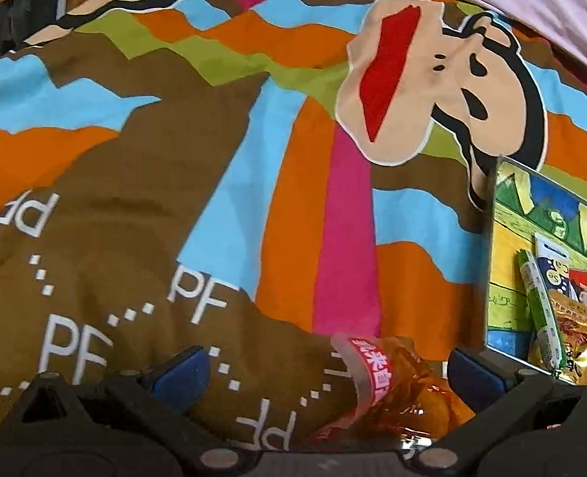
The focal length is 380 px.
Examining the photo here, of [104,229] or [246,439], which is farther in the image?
[104,229]

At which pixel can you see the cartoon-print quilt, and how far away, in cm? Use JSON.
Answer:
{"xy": [124, 212], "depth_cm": 16.8}

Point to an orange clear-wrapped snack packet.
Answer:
(391,393)

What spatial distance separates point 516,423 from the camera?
6.2cm

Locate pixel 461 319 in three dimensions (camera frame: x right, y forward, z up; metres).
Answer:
(0.120, 0.244, -0.058)

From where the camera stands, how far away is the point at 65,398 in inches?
2.86

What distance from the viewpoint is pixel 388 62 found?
1.172 feet

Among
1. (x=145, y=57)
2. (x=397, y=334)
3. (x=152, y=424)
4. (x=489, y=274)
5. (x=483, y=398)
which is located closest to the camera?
(x=152, y=424)

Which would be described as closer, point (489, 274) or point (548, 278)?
point (489, 274)

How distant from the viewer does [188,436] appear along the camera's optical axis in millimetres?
65

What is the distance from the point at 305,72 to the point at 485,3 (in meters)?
0.382

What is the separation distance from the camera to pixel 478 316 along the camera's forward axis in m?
0.226

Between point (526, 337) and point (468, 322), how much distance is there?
0.057 m

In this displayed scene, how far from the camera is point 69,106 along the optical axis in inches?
8.13

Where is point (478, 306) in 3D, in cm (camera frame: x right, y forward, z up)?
(12.7, 23.3, -4.6)

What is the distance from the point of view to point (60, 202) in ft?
0.493

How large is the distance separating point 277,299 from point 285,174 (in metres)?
0.101

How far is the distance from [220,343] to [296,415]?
47 millimetres

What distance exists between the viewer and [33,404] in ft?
0.230
